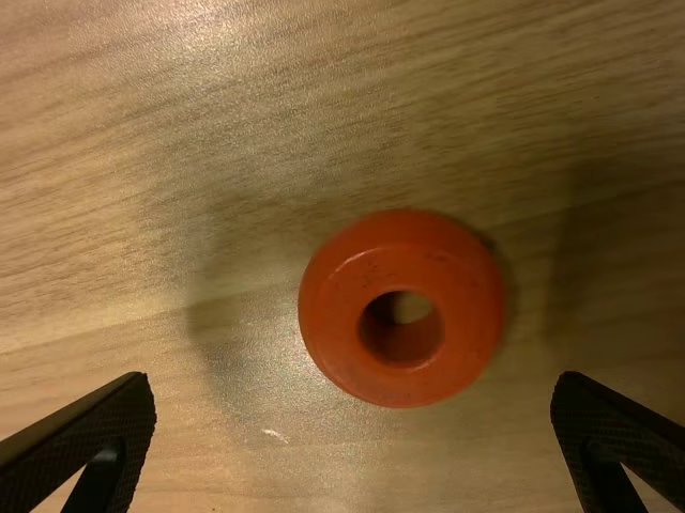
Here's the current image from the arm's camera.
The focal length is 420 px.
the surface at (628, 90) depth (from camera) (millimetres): 83
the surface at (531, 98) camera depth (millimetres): 85
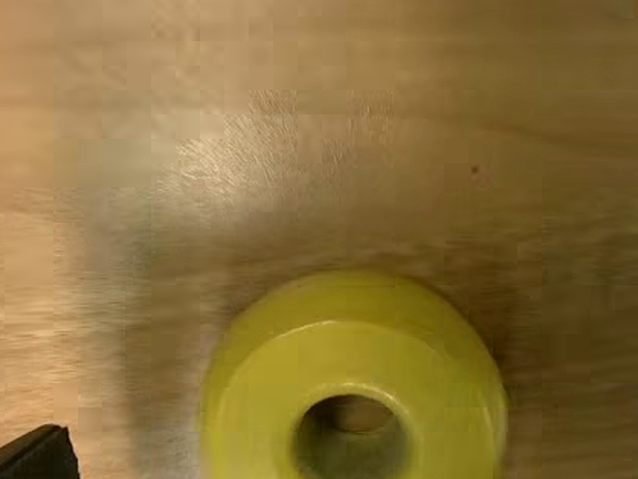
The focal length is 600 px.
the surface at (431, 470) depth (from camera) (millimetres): 87
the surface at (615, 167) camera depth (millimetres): 94
